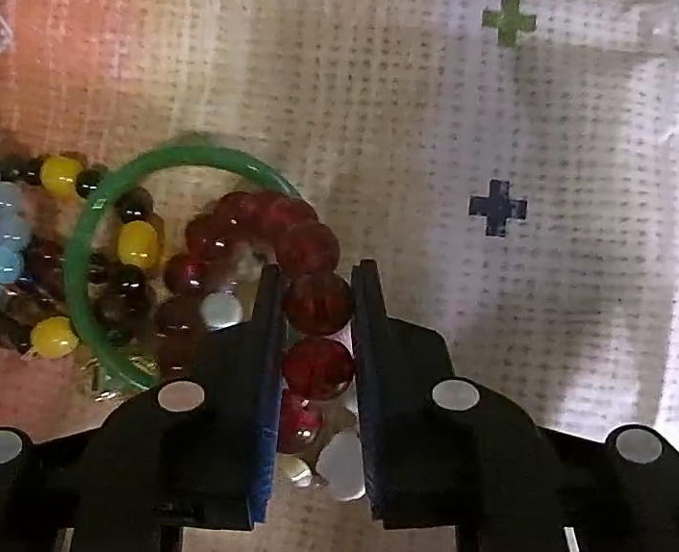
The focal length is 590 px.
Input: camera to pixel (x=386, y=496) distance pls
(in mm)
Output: About 75 mm.
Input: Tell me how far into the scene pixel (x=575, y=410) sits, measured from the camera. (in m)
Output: About 0.148 m.
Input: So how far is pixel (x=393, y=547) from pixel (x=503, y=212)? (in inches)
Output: About 3.8 in.
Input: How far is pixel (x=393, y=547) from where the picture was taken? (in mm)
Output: About 149 mm.
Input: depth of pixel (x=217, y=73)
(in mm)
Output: About 174 mm.
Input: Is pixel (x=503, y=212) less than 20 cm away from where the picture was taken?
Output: Yes.
